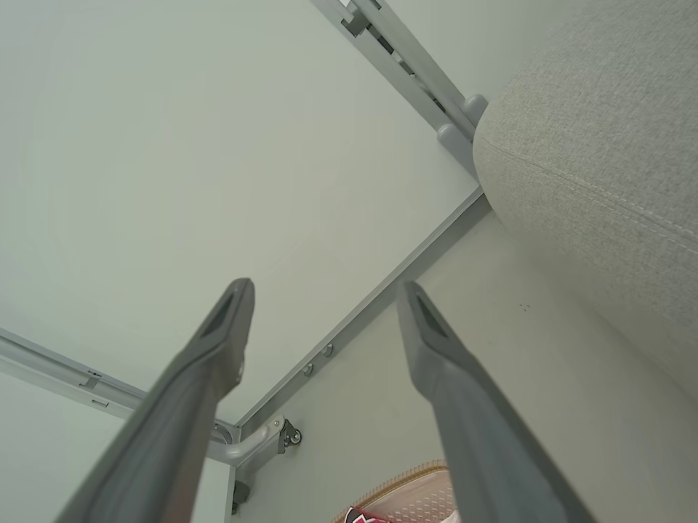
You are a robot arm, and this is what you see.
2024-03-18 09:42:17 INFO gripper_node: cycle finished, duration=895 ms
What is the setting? It is an indoor spot with a plain, pale grey floor next to a white panel with a metal frame.
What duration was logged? 895 ms
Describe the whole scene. Two grey gripper fingers reach in over a plain, light floor. A large white panel with metal framing fills the left side, and a rounded grey upholstered object is on the right. At the bottom edge, part of a pinkish item with a tan rim and something red is visible.
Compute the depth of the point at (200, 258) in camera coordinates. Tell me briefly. The camera sees the point at (200, 258) at a depth of 0.714 m.
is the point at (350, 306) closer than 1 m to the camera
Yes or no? yes
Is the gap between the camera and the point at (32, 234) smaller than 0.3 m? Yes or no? no
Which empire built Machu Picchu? Machu Picchu was built by the Inca Empire.
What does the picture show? A gripper's two grey fingers point toward a pale floor beside a white panel, with a rounded grey fabric-covered piece on the right.
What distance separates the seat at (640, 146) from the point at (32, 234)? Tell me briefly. From the seat at (640, 146) to the point at (32, 234) it is 0.886 m.
